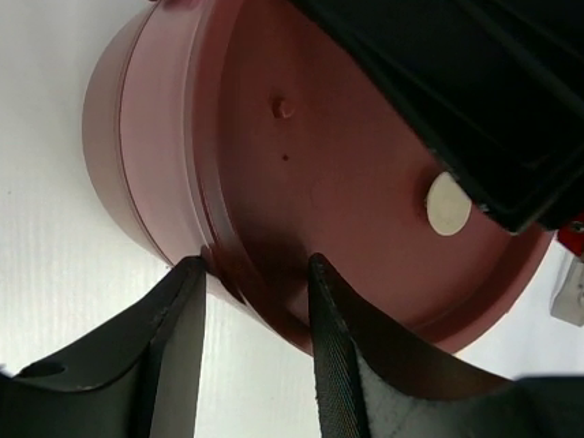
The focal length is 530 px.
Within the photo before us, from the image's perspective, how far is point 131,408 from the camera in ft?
0.222

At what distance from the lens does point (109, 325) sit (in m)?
0.094

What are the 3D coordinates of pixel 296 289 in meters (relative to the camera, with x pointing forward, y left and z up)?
(0.148, -0.001, -0.019)

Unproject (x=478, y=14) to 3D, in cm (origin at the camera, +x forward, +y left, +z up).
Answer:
(9.9, -3.4, 3.8)

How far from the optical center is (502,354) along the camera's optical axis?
46.3 centimetres

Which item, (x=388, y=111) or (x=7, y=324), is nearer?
(x=388, y=111)

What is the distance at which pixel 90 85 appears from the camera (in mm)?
247

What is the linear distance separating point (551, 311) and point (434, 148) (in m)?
0.444

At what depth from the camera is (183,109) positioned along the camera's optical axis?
12.4 centimetres

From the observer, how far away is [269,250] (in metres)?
0.142

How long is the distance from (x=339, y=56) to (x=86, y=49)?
6.49 inches

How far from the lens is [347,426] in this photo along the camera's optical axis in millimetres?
84

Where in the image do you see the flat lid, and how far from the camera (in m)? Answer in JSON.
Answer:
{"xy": [339, 172], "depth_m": 0.151}

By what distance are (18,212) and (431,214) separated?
7.61 inches

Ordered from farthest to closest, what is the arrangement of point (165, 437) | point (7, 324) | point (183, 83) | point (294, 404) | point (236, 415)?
point (294, 404) → point (236, 415) → point (7, 324) → point (183, 83) → point (165, 437)

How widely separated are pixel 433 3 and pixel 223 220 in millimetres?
65

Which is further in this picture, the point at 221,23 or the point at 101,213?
the point at 101,213

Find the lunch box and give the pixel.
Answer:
(175, 131)

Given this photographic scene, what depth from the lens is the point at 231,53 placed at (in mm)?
126
